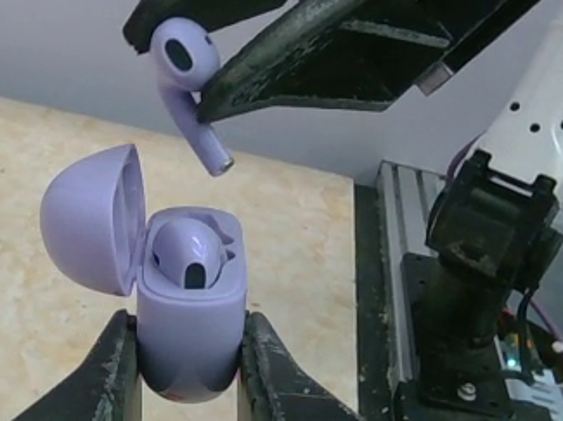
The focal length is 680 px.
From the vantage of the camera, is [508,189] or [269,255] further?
[269,255]

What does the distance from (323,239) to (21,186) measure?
0.299 metres

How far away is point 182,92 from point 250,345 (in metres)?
0.051

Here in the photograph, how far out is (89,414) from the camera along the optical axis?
0.281 ft

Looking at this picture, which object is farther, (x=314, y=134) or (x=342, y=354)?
(x=314, y=134)

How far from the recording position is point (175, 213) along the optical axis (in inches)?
5.04

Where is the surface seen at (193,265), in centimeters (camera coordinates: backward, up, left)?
(-11.5, -1.0, 1.5)

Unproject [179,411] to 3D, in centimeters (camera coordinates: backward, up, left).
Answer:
(-44.3, -13.4, 6.9)

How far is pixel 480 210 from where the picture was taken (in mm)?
503

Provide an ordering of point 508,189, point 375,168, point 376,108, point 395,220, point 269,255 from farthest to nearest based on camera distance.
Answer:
point 375,168 > point 395,220 > point 269,255 > point 508,189 > point 376,108

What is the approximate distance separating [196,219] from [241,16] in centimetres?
6.1

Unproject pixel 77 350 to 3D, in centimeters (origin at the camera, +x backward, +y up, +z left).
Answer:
(-46.6, -10.0, 14.6)

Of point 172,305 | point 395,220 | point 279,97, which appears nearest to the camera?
point 172,305

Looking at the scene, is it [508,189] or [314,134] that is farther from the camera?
[314,134]

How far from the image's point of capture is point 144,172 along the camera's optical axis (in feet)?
2.339

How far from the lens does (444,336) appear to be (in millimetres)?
566

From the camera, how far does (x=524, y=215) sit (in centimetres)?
49.3

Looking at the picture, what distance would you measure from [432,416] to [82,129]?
19.52 inches

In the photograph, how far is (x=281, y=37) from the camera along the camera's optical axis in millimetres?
133

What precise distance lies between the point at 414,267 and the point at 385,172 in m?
0.214

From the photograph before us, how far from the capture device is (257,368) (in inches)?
4.33

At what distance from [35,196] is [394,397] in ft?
1.210

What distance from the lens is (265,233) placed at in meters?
0.664
